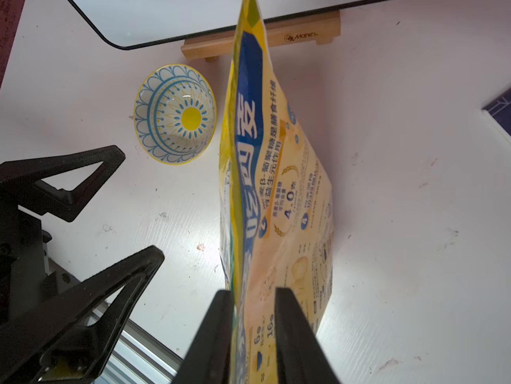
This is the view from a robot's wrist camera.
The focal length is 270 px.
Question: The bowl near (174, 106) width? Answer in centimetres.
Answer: 11 cm

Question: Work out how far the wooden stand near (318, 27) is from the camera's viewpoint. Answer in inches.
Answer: 11 in

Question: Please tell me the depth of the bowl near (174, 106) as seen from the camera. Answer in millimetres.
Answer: 388 mm

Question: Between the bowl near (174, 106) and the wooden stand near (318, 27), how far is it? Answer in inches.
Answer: 9 in

